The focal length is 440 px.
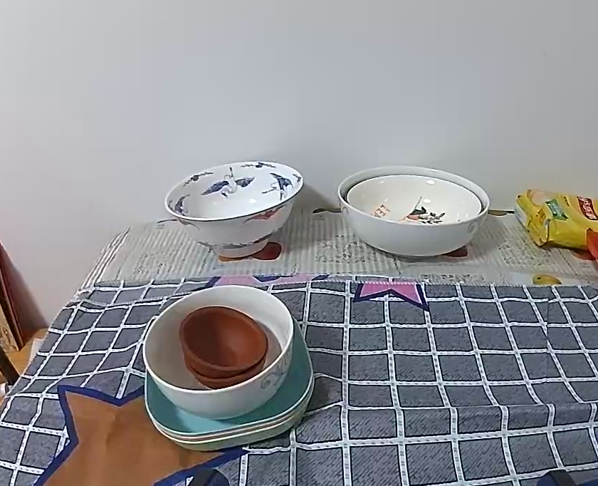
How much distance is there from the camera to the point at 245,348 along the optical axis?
35.7 centimetres

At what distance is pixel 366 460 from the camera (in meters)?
0.29

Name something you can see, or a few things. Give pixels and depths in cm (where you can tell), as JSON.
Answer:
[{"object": "blue-patterned bowl", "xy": [233, 204], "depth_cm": 64.2}, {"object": "wide white bowl", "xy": [413, 212]}]

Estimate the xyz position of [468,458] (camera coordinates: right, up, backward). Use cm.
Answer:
(12.7, -16.1, -28.4)

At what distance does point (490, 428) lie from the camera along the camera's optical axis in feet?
0.97

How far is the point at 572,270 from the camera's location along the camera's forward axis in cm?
50.3

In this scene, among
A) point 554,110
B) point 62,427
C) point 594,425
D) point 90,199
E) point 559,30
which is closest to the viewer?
point 594,425

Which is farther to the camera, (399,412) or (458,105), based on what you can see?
(458,105)

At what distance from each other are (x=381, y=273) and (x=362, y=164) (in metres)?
0.21

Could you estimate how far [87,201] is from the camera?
683mm

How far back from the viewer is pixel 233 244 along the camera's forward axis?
53.2 cm

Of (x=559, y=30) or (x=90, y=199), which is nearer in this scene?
(x=559, y=30)

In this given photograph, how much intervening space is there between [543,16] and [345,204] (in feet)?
1.36

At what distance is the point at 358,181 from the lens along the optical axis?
615 mm

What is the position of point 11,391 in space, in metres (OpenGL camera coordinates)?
(-0.309, -0.126, -0.370)

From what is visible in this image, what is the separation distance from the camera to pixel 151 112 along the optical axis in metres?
0.62

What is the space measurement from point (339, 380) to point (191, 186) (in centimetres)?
37.0

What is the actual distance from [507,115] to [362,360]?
0.45 metres
